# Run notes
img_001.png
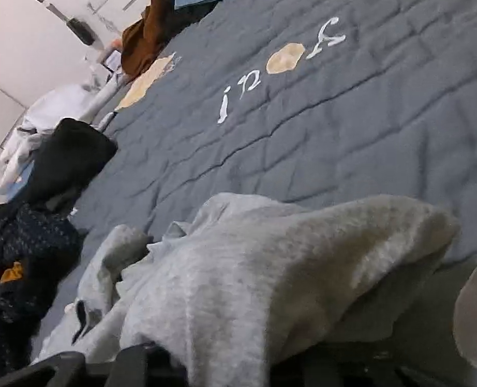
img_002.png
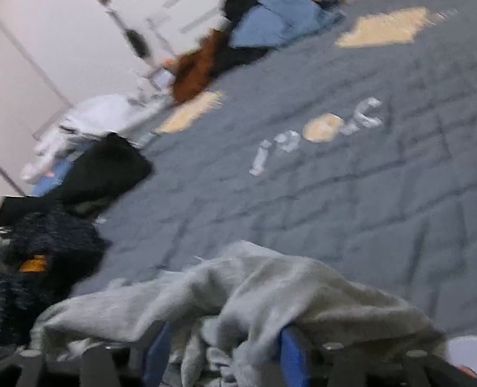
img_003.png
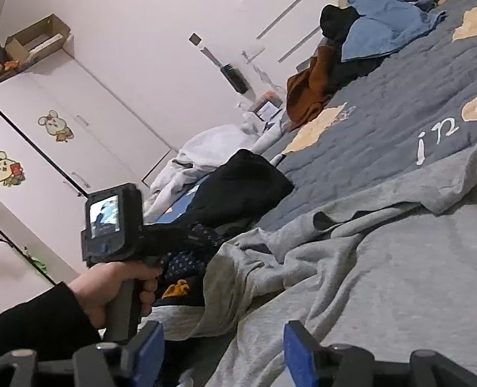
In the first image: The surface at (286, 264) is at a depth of 8.7 cm.
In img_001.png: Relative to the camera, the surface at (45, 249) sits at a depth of 50.8 cm.
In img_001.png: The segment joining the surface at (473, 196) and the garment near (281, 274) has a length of 17.8 cm.
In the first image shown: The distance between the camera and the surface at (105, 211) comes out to 56.3 cm.
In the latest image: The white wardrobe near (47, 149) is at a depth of 214.7 cm.
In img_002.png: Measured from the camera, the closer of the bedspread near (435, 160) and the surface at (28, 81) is the bedspread near (435, 160).
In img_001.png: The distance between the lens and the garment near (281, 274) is 8.6 cm.
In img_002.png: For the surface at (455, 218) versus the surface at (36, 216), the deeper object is the surface at (36, 216).
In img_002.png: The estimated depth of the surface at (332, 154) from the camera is 46.6 cm.
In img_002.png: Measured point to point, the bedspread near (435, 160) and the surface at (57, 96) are 267.1 cm apart.
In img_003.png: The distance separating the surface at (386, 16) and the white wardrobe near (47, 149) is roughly 198.1 cm.
